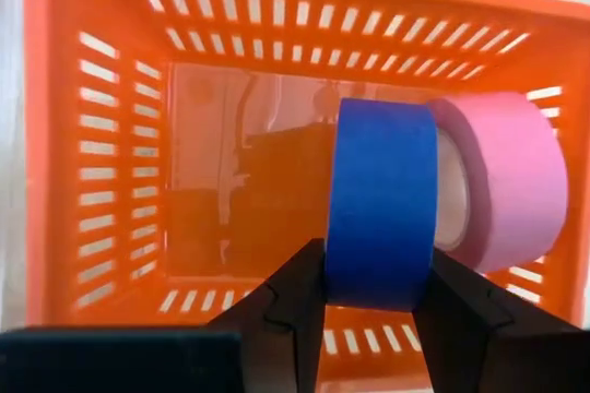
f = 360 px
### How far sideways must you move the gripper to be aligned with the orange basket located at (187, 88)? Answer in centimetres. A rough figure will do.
left: 7 centimetres

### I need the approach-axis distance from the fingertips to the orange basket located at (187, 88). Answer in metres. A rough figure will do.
around 0.04 metres

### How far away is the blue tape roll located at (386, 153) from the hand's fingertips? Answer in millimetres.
around 39 millimetres

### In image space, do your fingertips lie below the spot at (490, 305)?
no

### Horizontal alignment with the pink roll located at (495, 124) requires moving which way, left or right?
right

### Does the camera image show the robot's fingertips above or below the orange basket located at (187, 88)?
below

